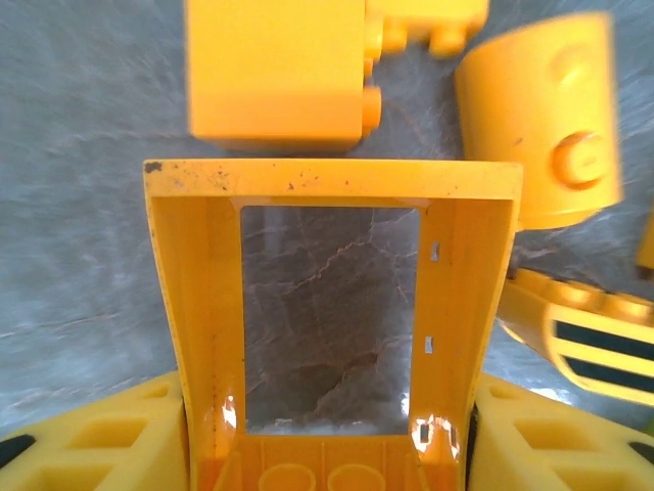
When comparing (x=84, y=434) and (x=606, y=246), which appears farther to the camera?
(x=606, y=246)

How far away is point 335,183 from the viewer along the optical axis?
0.065 meters

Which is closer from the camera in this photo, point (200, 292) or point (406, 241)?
point (200, 292)

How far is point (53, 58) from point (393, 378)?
142mm

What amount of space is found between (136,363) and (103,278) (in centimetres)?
2.9

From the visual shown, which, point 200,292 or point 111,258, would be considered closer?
point 200,292

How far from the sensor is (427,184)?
64 millimetres

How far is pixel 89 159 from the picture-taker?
0.120 m

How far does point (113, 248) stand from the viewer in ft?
0.406

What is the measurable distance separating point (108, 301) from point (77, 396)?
3.5 centimetres

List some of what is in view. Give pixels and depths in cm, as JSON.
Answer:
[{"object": "grey table", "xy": [72, 205], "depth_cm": 12.2}, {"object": "orange brick", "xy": [276, 67], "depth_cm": 8.7}]

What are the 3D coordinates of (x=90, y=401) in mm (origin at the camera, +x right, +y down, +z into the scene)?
(-76, 51, 131)

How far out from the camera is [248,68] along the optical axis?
0.284ft

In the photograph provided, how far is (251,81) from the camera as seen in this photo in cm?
8.7

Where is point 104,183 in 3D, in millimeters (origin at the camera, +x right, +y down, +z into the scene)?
(-66, -19, 121)

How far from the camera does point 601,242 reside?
0.125 m

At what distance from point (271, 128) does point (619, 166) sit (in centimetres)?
10.8

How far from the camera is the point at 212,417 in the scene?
0.264 ft
